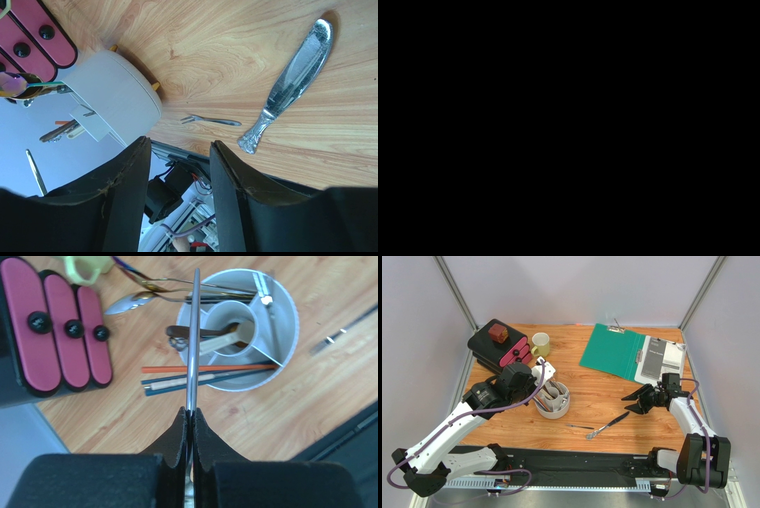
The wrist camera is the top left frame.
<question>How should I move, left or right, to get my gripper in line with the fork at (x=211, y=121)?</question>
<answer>right</answer>
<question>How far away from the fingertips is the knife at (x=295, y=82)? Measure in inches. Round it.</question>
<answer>approx. 4 inches</answer>
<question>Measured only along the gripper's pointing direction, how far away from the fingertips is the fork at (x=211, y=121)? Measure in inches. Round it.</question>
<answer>approx. 5 inches</answer>
